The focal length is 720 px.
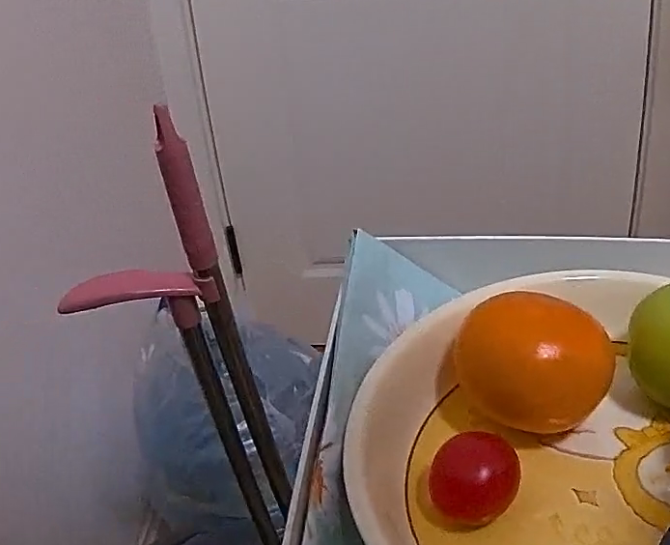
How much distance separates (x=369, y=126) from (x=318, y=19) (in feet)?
0.687

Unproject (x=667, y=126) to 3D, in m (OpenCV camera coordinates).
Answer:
(0.563, -0.268, 1.136)

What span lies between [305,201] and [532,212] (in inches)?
16.39

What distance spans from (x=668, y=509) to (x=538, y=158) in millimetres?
1053

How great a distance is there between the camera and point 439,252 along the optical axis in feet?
1.109

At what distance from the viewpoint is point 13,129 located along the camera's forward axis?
804mm

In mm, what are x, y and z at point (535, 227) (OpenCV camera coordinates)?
(366, -87, 1295)

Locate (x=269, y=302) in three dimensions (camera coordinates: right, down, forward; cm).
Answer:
(-13.5, 6.1, 148.5)

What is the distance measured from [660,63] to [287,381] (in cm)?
79.0

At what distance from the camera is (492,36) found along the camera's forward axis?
1.112 m

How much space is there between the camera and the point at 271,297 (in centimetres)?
147.6

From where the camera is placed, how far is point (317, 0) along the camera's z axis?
3.688 ft

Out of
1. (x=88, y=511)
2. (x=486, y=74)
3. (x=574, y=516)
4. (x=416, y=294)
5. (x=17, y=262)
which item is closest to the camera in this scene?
(x=574, y=516)

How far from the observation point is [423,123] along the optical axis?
1.217 m

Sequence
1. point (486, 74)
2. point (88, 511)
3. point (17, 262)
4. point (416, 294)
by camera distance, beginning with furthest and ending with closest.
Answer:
1. point (486, 74)
2. point (88, 511)
3. point (17, 262)
4. point (416, 294)

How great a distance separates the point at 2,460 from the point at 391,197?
0.814 m

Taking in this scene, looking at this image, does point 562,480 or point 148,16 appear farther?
point 148,16

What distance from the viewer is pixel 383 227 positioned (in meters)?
1.348

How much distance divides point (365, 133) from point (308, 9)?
0.797 feet

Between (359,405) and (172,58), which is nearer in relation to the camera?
(359,405)

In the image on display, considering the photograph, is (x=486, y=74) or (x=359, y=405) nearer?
(x=359, y=405)

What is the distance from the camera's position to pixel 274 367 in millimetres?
888

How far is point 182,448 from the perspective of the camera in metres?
0.880
